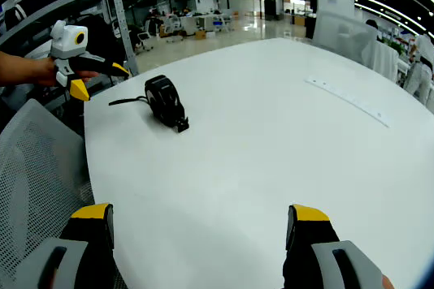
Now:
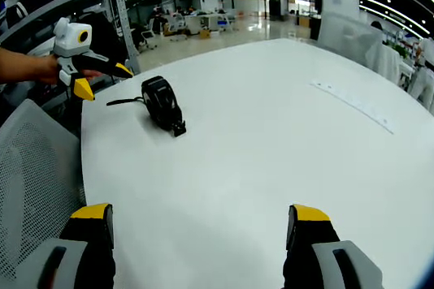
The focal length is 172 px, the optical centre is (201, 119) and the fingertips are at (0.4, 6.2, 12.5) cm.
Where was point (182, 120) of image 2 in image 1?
[185, 116]
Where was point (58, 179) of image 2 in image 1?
[62, 179]
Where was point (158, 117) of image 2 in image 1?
[161, 114]
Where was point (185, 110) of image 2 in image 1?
[187, 108]
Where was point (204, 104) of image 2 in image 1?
[205, 102]
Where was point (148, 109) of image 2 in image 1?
[151, 108]
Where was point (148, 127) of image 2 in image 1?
[151, 125]
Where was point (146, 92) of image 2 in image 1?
[150, 90]
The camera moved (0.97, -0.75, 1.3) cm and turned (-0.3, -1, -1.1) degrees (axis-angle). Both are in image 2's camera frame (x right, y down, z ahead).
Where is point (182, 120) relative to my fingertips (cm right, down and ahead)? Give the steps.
Same point in image 1: (185, 116)
Lens distortion: small
With the camera's turn undone = (185, 116) rotated by (0.3, 1, 1.1) degrees = (188, 115)
Disparity in x = 188 - 182 = 6 px, too small to triangulate
Estimated depth ≈ 31.2 cm
Right of the camera = (x - centre x) × depth / focal length = (182 - 201) × 31.2 / 172 = -3.4 cm
Down from the camera = (y - centre y) × depth / focal length = (120 - 119) × 31.2 / 172 = 0.2 cm
Offset = (right, down, depth) - fingertips = (-3.4, 0.2, 31.2) - (0.4, 6.2, 12.5) = (-3.8, -6.0, 18.7) cm
Between the fingers? no
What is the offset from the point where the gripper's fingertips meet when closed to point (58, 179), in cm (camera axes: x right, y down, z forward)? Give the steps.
Same point in image 1: (62, 179)
Lens distortion: too large to triangulate
Estimated depth ≈ 20.5 cm
Right of the camera ≈ -24.3 cm
Down from the camera ≈ 10.3 cm
Offset = (right, down, depth) - fingertips = (-24.3, 10.3, 20.5) - (0.4, 6.2, 12.5) = (-24.7, 4.1, 8.0) cm
Between the fingers? no
